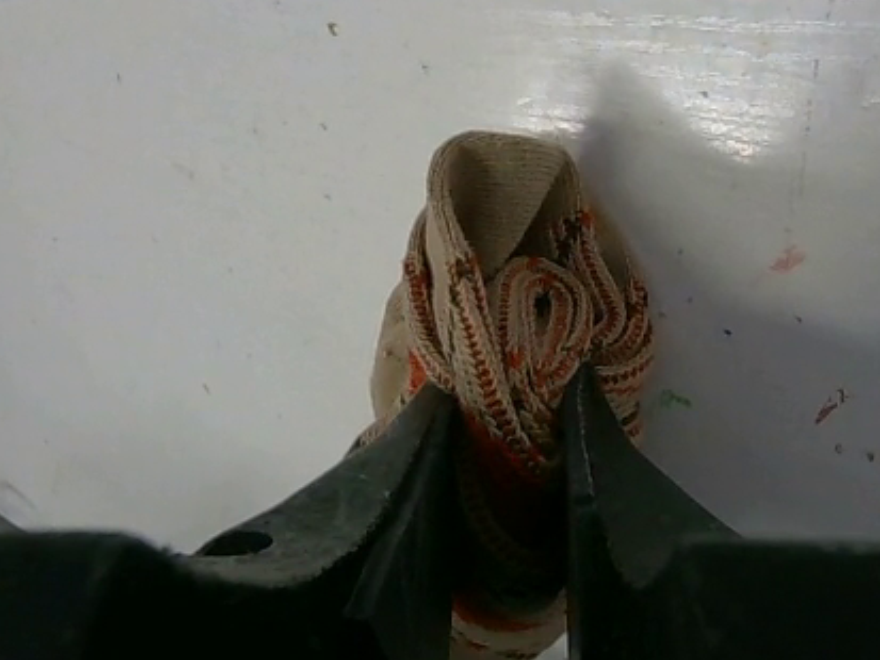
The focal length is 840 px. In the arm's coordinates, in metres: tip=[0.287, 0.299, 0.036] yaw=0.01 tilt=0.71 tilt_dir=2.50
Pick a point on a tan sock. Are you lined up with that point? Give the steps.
Tan sock: at (520, 290)
Going straight down, the gripper lands at: (590, 333)
Gap right in the image ≈ 0.006 m (as if seen from straight overhead; perspective puts the point's pixel left of the landing spot)
Gap up in the image ≈ 0.025 m
Image right, in the arm's axes = (cos(yaw), sin(yaw)) = (cos(0.01), sin(0.01)) = (1.000, 0.010)
Image up, in the arm's axes = (-sin(yaw), cos(yaw)) = (-0.010, 1.000)
Move = gap right × image right + gap up × image up = 0.006 × (1.000, 0.010) + 0.025 × (-0.010, 1.000) = (0.006, 0.025) m
New position = tip + move = (0.287, 0.299) + (0.006, 0.025) = (0.293, 0.324) m
Length of the move = √(0.006² + 0.025²) = 0.026 m
Lined up (within 0.02 m)? 0.026 ≥ 0.02, so no
